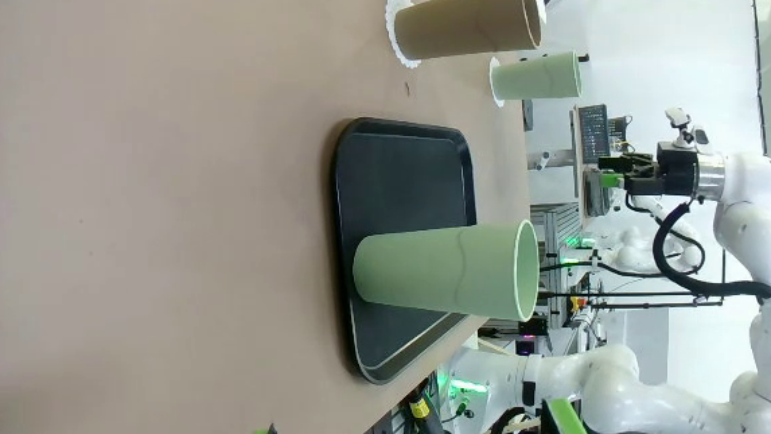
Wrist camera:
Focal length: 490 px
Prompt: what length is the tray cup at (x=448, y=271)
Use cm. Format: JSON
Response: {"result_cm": 17.4}

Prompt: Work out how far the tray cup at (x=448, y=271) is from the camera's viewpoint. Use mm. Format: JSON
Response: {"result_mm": 403}

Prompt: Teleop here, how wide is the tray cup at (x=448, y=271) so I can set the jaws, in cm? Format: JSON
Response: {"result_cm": 7.2}

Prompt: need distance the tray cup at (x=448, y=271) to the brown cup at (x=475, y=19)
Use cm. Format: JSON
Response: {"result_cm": 27.9}

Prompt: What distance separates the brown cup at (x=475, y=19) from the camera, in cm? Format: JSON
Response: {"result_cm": 48.8}

